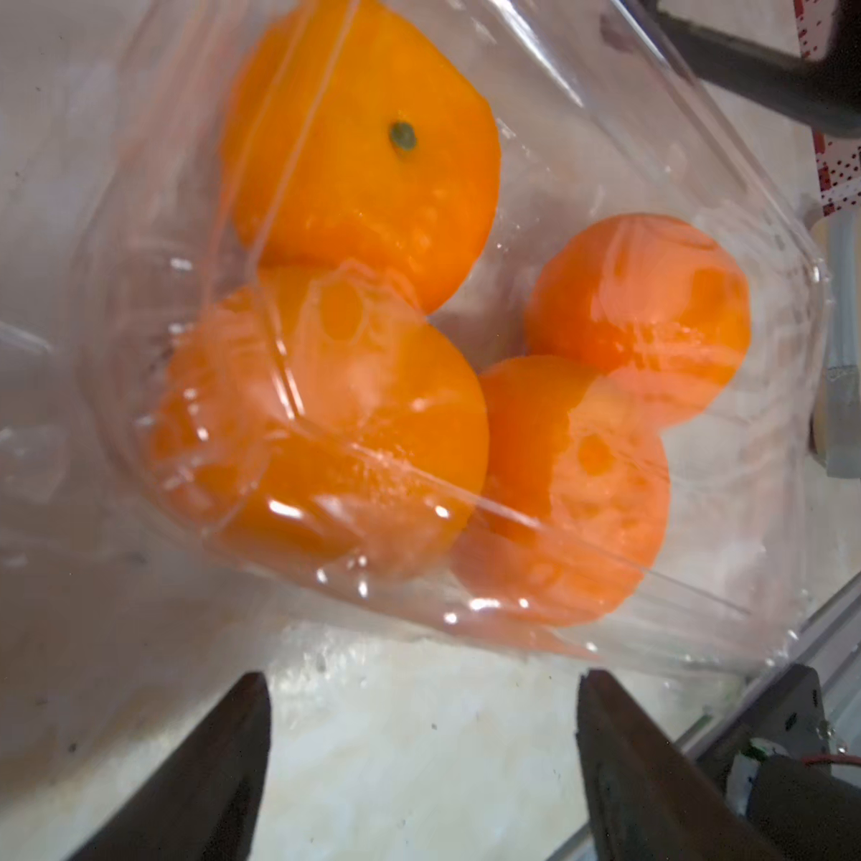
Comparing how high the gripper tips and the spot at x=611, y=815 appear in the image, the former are higher.
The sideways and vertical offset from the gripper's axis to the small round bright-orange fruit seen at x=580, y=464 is 42 millimeters to the right and 21 millimeters up.
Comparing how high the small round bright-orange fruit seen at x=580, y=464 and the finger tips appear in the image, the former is higher.
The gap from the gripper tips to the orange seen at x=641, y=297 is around 124 millimeters.
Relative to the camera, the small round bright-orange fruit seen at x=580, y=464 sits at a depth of 128 millimeters.
